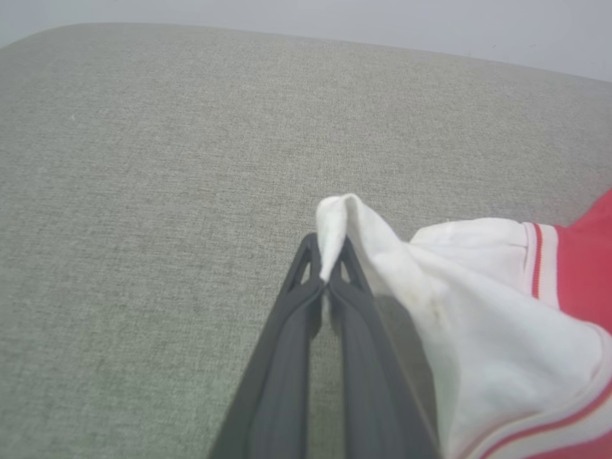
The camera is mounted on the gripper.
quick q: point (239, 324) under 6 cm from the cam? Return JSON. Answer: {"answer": false}
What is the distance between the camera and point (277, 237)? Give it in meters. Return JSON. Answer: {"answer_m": 0.166}
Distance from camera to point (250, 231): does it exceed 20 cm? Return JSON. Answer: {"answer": false}
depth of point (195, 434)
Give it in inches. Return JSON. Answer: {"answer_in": 4.7}
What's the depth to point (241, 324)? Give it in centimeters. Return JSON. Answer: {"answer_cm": 14.1}
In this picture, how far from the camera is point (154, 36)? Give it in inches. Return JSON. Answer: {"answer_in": 13.2}
